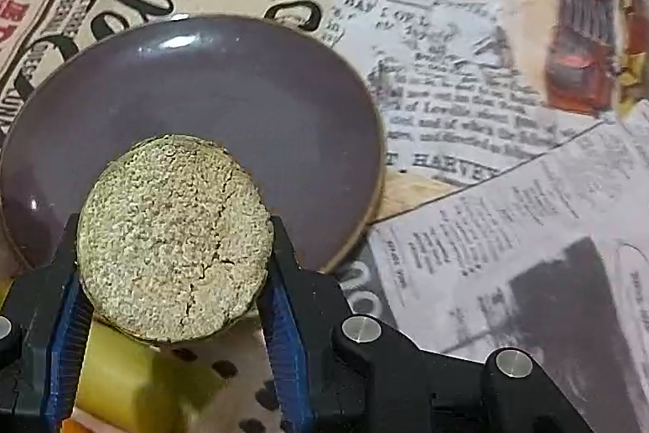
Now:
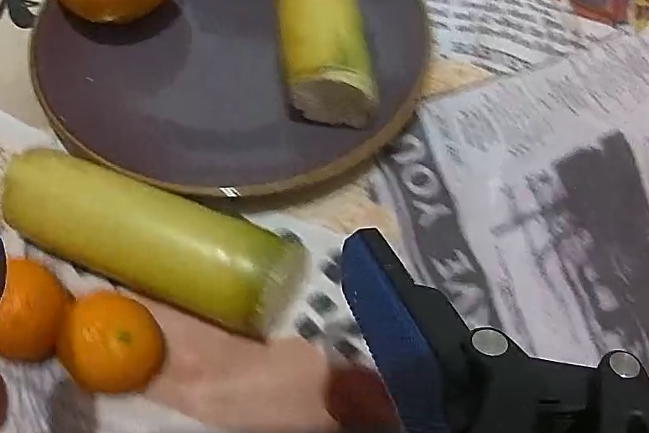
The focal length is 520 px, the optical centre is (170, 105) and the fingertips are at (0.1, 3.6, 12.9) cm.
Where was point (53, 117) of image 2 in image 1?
[13, 245]
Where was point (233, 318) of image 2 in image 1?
out of view
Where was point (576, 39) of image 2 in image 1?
[550, 137]
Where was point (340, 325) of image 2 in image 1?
out of view
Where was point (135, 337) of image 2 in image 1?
out of view
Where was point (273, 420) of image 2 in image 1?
out of view
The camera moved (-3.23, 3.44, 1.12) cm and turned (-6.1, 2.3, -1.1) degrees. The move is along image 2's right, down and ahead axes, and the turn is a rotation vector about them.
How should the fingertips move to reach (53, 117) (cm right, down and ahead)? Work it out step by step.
Same point in image 1: (13, 245)
Lens distortion: too large to triangulate
Estimated depth: about 21.7 cm
Right of the camera = (x - centre x) * depth / focal length = (53 - 170) * 21.7 / 520 = -4.9 cm
Down from the camera = (y - centre y) * depth / focal length = (117 - 105) * 21.7 / 520 = 0.5 cm
From the fingertips = (right, down, depth) - fingertips = (-4.9, 0.5, 21.7) - (0.1, 3.6, 12.9) = (-5.0, -3.1, 8.8) cm
If I closed now, would that point be between the fingertips? no
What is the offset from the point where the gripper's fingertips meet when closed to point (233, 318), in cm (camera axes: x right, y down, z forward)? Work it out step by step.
Same point in image 1: out of view, so can't triangulate
Estimated depth: about 15.4 cm
Right of the camera: about 2.0 cm
Down from the camera: about 6.7 cm
From the fingertips = (right, down, depth) - fingertips = (2.0, 6.7, 15.4) - (0.1, 3.6, 12.9) = (1.9, 3.1, 2.5) cm
If I closed now, would that point be between the fingertips? no
